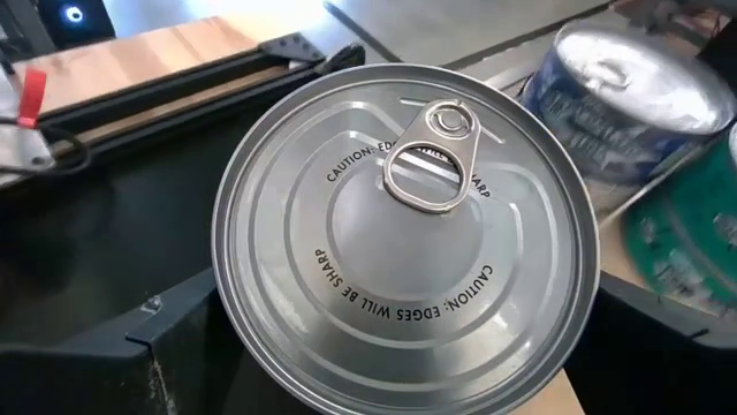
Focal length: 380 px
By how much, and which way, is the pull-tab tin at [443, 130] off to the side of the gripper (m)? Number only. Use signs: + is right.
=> 0.009
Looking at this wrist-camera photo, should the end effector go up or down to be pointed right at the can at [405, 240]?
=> up
